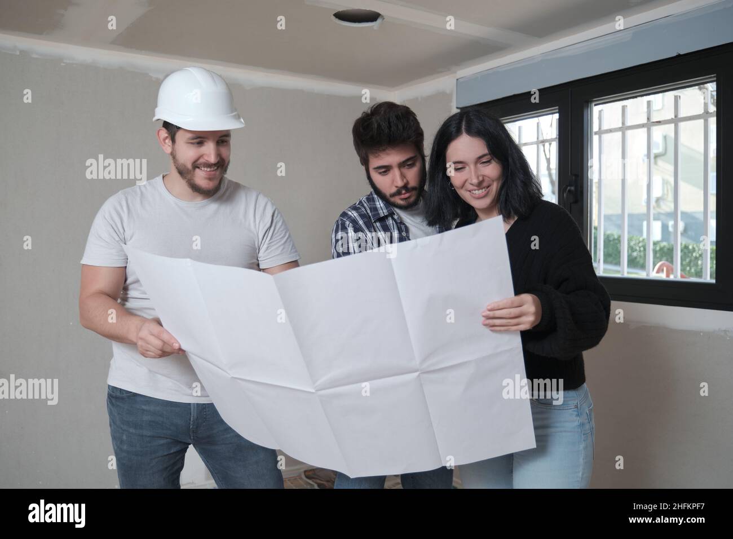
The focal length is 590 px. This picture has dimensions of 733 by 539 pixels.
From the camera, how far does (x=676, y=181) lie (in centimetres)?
262

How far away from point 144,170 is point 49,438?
137 cm

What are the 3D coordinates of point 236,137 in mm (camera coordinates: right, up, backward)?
(-708, 721, -3197)

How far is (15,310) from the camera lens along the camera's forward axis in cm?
271

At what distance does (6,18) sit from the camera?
94.3 inches

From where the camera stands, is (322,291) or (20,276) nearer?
(322,291)

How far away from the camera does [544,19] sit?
239cm

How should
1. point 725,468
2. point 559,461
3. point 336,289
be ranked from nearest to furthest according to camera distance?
point 336,289
point 559,461
point 725,468

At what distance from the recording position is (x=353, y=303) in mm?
849

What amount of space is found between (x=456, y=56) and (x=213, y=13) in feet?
4.01

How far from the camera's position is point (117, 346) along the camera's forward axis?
147cm

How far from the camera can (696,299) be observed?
7.52 feet

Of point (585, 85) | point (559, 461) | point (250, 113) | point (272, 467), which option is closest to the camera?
point (559, 461)

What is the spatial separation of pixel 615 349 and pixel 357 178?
1815mm

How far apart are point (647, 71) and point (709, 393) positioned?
4.23 feet

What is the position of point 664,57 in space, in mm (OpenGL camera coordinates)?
(1146, 816, -2256)

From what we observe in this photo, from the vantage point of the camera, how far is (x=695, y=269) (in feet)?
16.0

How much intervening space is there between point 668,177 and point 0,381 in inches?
223

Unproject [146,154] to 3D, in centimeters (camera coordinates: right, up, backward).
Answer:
(-111, 58, -295)

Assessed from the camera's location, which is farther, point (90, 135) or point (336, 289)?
point (90, 135)

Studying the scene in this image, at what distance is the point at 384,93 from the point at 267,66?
829 mm

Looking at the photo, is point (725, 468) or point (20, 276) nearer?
point (725, 468)

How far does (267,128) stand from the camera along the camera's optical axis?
328 cm
